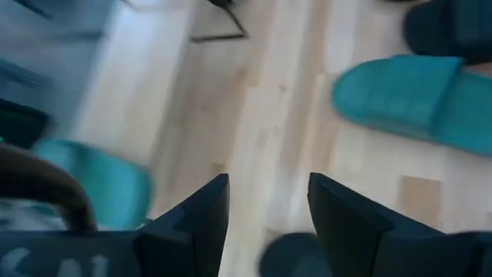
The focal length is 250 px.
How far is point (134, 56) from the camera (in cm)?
39.3
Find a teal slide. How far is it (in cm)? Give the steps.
Location: (412, 96)
Opposite edges: (409, 136), (427, 56)
Span in the image = sqrt((427 - 409)**2 + (136 - 56)**2) = 82 px
True span ~ 9.7 cm
Depth = focal length * true span / span in the image = 250 * 9.7 / 82 = 29.6 cm
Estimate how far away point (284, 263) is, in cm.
33.0
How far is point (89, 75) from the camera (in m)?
2.244
